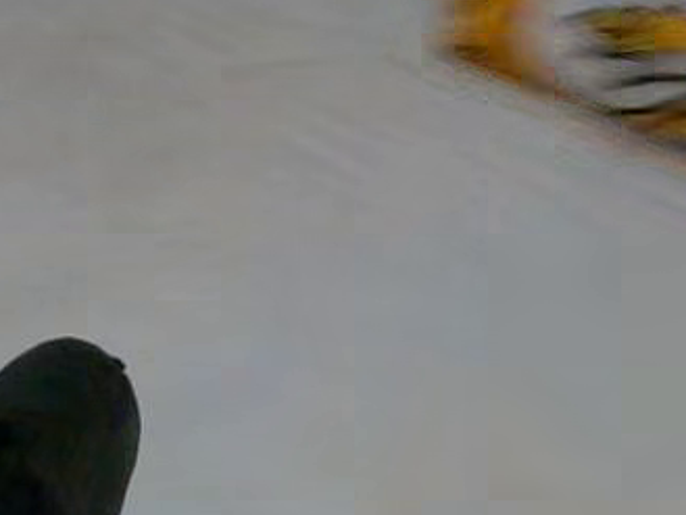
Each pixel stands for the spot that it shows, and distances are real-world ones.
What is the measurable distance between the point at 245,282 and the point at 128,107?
259 mm

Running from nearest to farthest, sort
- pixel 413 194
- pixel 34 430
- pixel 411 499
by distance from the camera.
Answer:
1. pixel 34 430
2. pixel 411 499
3. pixel 413 194

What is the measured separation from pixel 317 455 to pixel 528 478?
8.0cm

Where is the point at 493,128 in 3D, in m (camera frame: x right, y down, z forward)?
(0.096, -0.081, 0.553)

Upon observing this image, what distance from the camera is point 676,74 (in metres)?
0.494

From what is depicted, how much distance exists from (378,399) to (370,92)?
12.68 inches

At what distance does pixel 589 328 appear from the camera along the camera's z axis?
0.378 m

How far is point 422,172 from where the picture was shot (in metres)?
0.513

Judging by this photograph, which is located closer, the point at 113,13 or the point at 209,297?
the point at 209,297

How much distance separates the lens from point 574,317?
0.385 metres

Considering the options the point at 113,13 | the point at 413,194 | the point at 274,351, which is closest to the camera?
the point at 274,351

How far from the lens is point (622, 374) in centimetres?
35.0

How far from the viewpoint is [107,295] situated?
1.401ft

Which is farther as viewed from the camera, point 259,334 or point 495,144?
point 495,144

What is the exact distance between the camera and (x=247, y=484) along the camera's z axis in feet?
1.037

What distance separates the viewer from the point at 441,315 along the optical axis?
1.293ft

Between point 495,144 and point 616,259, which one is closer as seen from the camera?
point 616,259

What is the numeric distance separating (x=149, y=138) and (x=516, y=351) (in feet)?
1.046

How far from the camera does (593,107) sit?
21.55 inches

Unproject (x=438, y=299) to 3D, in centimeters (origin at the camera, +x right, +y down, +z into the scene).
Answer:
(4.5, 2.0, 40.6)

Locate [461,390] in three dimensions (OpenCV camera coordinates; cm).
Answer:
(4.9, 5.6, 35.0)

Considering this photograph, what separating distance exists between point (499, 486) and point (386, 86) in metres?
0.385

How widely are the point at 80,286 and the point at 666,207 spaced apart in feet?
1.011
